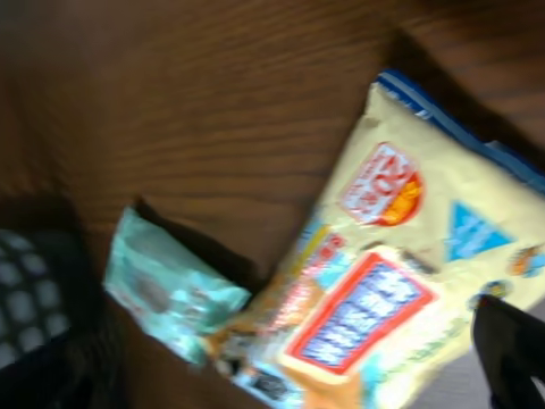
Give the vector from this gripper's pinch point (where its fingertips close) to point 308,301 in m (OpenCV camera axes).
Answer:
(0.017, 0.019, 0.107)

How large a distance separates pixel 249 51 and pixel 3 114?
0.952 feet

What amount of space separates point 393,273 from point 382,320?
29mm

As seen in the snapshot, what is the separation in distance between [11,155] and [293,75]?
1.059ft

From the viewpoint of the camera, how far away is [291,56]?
215mm

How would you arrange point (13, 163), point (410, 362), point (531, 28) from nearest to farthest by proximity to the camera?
1. point (531, 28)
2. point (410, 362)
3. point (13, 163)

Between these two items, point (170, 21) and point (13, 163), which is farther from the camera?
point (13, 163)

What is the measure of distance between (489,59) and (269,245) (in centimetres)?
16.5

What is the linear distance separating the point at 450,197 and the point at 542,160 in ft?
0.16

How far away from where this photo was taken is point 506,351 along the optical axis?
0.08 m

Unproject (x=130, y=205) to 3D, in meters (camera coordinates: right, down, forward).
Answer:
(-0.119, 0.001, 0.311)

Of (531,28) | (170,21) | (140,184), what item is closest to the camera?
(531,28)

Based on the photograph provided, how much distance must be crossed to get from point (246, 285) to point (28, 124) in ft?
0.87

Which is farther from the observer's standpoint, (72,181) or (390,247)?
(72,181)

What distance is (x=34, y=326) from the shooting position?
0.29m

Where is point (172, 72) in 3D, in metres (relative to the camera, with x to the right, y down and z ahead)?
(-0.070, -0.093, 0.260)

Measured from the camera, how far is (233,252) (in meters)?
0.27

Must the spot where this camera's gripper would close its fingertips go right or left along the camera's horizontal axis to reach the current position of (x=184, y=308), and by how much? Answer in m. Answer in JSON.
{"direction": "left", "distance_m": 0.066}

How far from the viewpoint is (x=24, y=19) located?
32.4 cm

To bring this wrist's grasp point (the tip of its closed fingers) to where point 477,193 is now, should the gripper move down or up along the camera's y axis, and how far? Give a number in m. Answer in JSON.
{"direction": "up", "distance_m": 0.039}

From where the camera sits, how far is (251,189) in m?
0.25

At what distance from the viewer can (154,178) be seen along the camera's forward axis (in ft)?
0.95

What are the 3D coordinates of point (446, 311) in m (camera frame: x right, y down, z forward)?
(0.085, 0.052, 0.177)

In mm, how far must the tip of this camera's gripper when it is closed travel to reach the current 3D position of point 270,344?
136

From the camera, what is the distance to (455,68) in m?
0.18

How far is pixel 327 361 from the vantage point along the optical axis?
0.21m

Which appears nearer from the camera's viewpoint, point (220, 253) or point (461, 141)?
point (461, 141)
